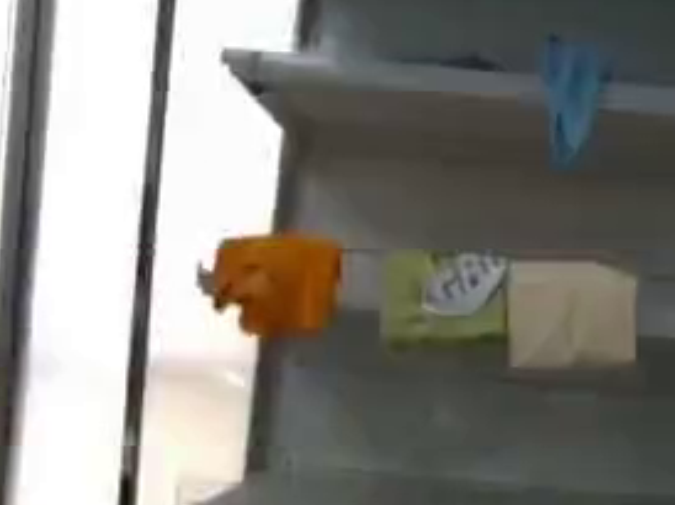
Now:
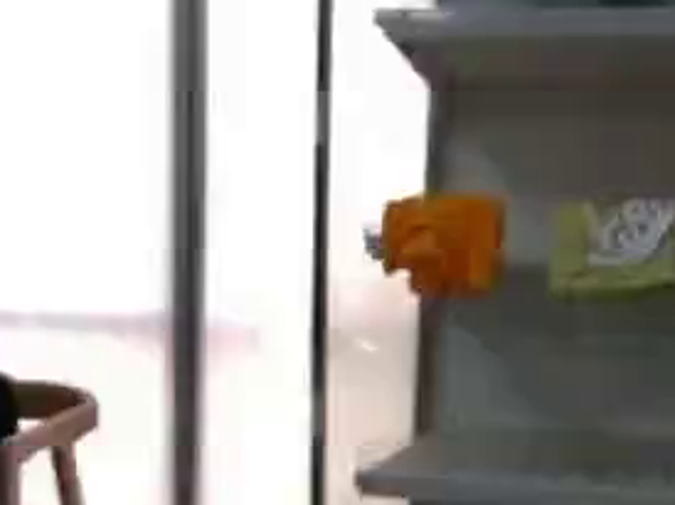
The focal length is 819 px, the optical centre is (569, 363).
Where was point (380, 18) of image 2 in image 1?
[228, 56]
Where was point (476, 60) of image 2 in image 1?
[327, 107]
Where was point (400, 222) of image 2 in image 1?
[233, 260]
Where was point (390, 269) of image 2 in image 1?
[219, 306]
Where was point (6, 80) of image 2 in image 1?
out of view
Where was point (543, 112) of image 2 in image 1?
[394, 161]
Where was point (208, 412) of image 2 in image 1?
[23, 445]
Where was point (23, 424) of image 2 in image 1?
out of view
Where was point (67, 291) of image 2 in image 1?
out of view
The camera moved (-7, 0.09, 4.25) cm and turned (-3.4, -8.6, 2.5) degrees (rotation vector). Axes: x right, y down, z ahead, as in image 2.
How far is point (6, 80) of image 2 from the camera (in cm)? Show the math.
Same point in image 1: out of view, so can't triangulate
Depth by eye ≈ 202.6 cm
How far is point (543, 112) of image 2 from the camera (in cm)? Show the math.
Same point in image 1: (394, 161)
Lens distortion: small
Corrected for the turn = (394, 161) rotated by (3.4, 8.6, -2.5) degrees = (508, 119)
Shift in x = 508 − 543 = -35 px
Pixels from centre = 508 − 569 = -61 px
Depth = (focal length × move right − pixels from centre × move ahead) / shift = (819 × (-7) − (-61) × 4.25) / (-35) = (-5733 − (-259.25)) / (-35) = -5473.75 / (-35) = 156.4 cm
